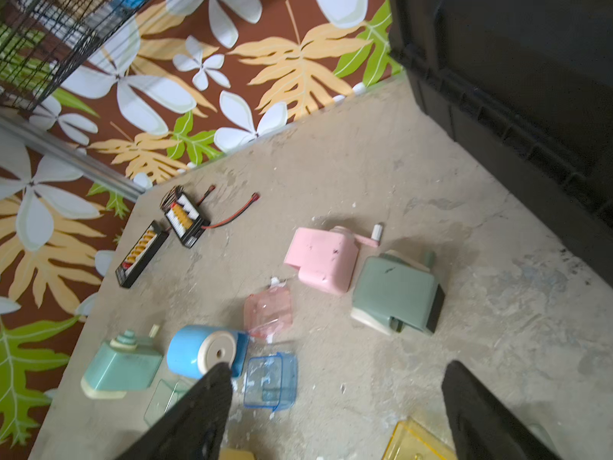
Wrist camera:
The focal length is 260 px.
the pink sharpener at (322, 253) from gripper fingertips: 21.6 cm
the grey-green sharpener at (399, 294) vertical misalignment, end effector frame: down by 7.4 cm
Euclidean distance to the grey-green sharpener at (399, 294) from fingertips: 16.3 cm
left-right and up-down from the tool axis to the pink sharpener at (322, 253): left by 1.6 cm; down by 7.4 cm
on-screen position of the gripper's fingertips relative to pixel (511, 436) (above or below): above
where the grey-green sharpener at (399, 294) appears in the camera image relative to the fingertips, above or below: above
